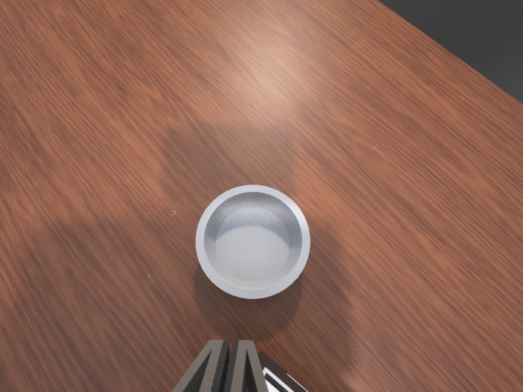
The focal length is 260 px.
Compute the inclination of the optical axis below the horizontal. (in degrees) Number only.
69
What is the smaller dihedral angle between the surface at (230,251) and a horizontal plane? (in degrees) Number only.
0
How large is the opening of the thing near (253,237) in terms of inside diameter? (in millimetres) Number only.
46
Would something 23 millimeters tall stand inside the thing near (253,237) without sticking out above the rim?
No
